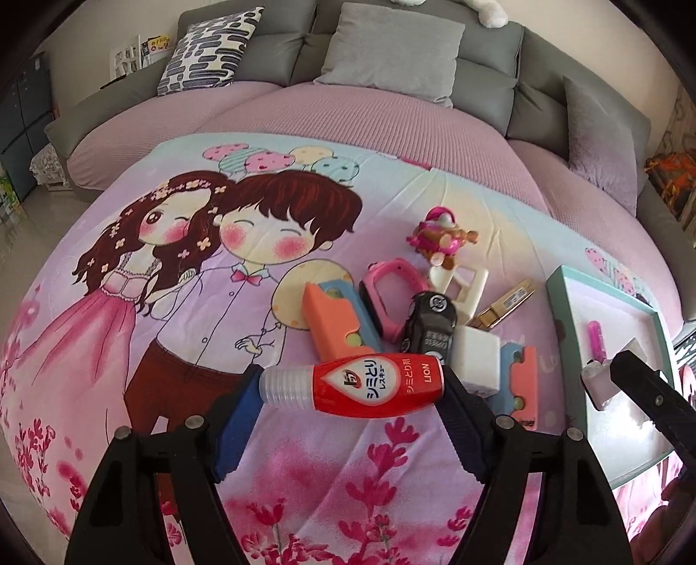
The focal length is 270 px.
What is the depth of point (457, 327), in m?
0.179
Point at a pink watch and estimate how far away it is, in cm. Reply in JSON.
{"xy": [387, 328], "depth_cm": 18.2}
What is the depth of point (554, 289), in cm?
21.8
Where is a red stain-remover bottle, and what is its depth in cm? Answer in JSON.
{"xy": [380, 385], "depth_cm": 9.8}
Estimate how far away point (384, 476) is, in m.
0.138
